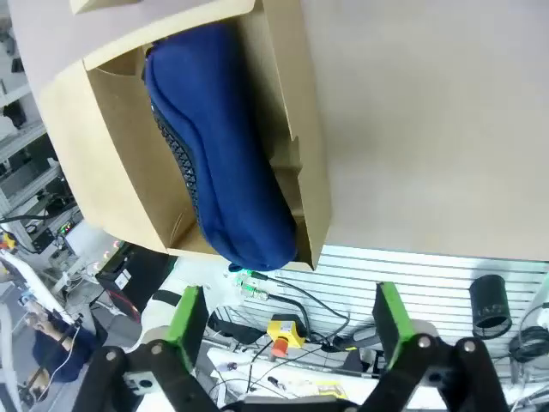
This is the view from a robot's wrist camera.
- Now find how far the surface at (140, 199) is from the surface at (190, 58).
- 0.175 m
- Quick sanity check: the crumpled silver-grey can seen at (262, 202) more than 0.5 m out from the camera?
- No crumpled silver-grey can visible
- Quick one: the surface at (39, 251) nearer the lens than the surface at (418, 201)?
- No
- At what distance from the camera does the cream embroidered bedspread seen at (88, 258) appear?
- Not visible
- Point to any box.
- (95, 145)
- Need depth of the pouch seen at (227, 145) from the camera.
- 0.216 m
